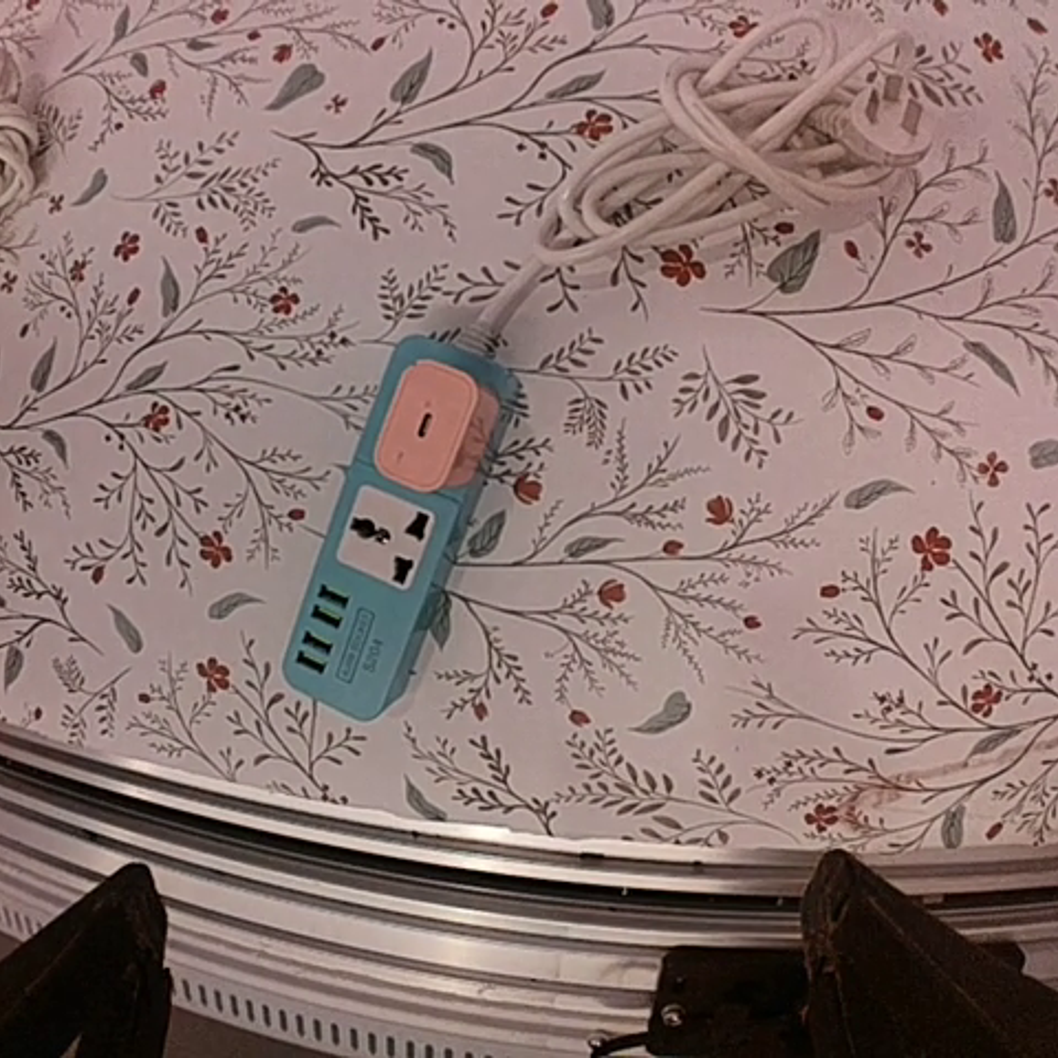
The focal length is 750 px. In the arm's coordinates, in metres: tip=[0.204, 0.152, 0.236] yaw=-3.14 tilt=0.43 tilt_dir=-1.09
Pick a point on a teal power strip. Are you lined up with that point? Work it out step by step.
Teal power strip: at (391, 541)
Spot straight below the gripper: (590, 618)
Gap right in the image ≈ -0.076 m
Gap up in the image ≈ 0.035 m
Image right, in the arm's axes = (cos(yaw), sin(yaw)) = (cos(-3.14), sin(-3.14)) = (-1.000, -0.002)
Image up, in the arm's axes = (-sin(yaw), cos(yaw)) = (0.002, -1.000)
Move = gap right * image right + gap up * image up = -0.076 * (-1.000, -0.002) + 0.035 * (0.002, -1.000) = (0.076, -0.035) m
New position = tip + move = (0.204, 0.152) + (0.076, -0.035) = (0.280, 0.117) m
Length of the move = sqrt(0.076^2 + (-0.035)^2) = 0.084 m
Lined up (within 0.02 m)? 0.084 >= 0.02, so no
